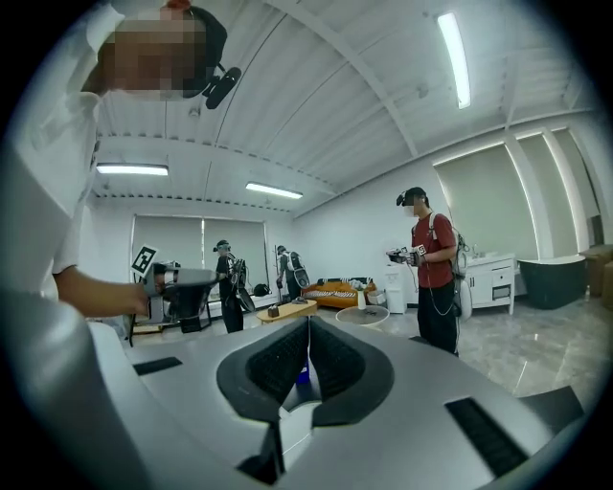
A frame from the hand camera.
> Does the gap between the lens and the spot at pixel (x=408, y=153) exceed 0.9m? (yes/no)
Yes
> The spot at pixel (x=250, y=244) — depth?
4.01m
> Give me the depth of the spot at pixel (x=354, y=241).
3.23m
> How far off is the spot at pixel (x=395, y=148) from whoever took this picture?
2.09m
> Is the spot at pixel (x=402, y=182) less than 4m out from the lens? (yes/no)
Yes
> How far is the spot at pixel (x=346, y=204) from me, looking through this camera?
3.38m
